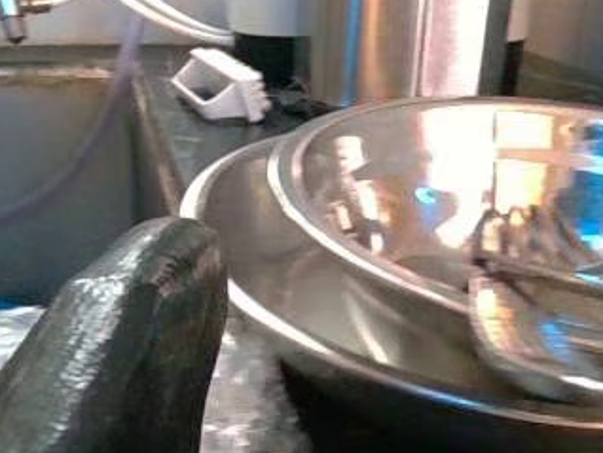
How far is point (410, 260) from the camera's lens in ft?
0.648

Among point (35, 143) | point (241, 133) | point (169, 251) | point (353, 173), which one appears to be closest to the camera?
point (169, 251)

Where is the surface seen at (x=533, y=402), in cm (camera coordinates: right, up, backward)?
(3.8, -2.9, -12.4)

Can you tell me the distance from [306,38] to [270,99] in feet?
0.128

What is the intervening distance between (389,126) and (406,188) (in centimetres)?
2.1

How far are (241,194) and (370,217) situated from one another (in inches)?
1.42

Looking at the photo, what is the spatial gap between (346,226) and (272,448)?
0.227 feet

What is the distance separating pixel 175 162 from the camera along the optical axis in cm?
34.0

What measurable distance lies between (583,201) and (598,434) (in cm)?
10.2

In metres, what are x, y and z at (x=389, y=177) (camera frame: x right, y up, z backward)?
(0.024, 0.014, -0.212)

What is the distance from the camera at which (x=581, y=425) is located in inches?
4.72

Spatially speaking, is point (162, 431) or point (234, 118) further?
point (234, 118)

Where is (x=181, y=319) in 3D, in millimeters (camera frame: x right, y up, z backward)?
(-12, -9, -74)

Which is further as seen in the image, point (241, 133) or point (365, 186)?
point (241, 133)

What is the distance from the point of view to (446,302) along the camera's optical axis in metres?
0.125

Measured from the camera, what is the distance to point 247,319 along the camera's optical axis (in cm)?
15.2

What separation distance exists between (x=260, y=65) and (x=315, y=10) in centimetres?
10.2

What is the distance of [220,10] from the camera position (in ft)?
1.834

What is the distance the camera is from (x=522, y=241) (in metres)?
0.204

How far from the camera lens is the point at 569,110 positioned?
0.225m

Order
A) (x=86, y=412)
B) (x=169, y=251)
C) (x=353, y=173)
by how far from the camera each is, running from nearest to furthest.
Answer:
(x=86, y=412)
(x=169, y=251)
(x=353, y=173)

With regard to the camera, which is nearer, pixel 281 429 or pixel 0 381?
pixel 0 381

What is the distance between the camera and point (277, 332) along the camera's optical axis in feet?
0.472
